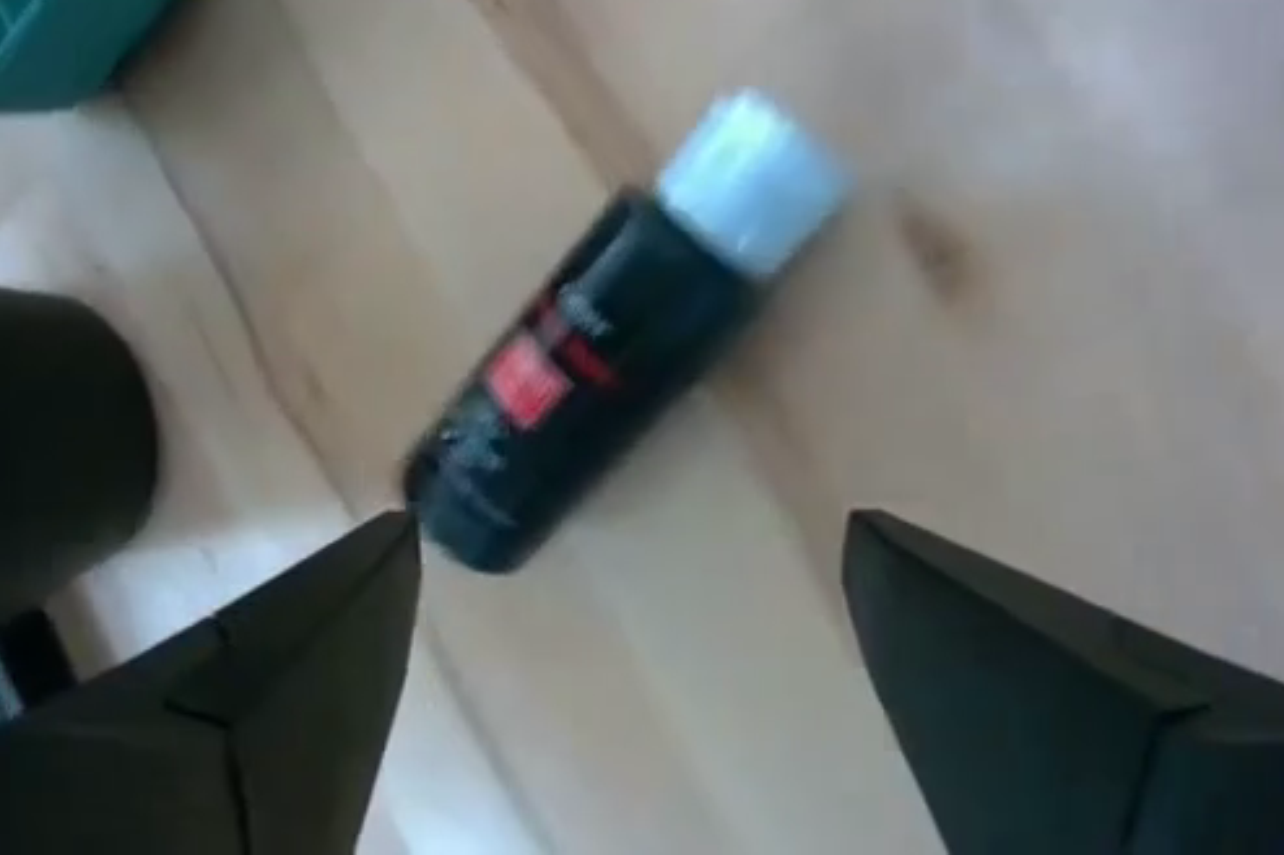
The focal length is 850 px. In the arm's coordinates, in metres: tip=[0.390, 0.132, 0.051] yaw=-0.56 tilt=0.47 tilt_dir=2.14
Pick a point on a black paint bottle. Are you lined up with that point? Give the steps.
Black paint bottle: at (645, 300)
Going straight down, the gripper lands at: (746, 446)
Error right in the picture: about -0.011 m
Error up in the picture: about 0.030 m
Picture right, in the arm's axes = (cos(yaw), sin(yaw)) = (cos(-0.56), sin(-0.56)) = (0.847, -0.531)
Picture up, in the arm's axes = (-sin(yaw), cos(yaw)) = (0.531, 0.847)
Move = error right * picture right + error up * picture up = -0.011 * (0.847, -0.531) + 0.030 * (0.531, 0.847) = (0.007, 0.031) m
Target = tip + move = (0.390, 0.132) + (0.007, 0.031) = (0.397, 0.163) m
Length of the move = sqrt(0.007^2 + 0.031^2) = 0.032 m
Lined up (within 0.02 m)? 0.032 >= 0.02, so no
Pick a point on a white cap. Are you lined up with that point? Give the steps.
White cap: at (749, 183)
Going straight down, the gripper lands at: (746, 446)
Error right in the picture: about 0.005 m
Error up in the picture: about 0.048 m
Picture right, in the arm's axes = (cos(yaw), sin(yaw)) = (cos(-0.56), sin(-0.56)) = (0.847, -0.531)
Picture up, in the arm's axes = (-sin(yaw), cos(yaw)) = (0.531, 0.847)
Move = error right * picture right + error up * picture up = 0.005 * (0.847, -0.531) + 0.048 * (0.531, 0.847) = (0.030, 0.038) m
Target = tip + move = (0.390, 0.132) + (0.030, 0.038) = (0.420, 0.170) m
Length of the move = sqrt(0.030^2 + 0.038^2) = 0.048 m
Lined up (within 0.02 m)? 0.048 >= 0.02, so no
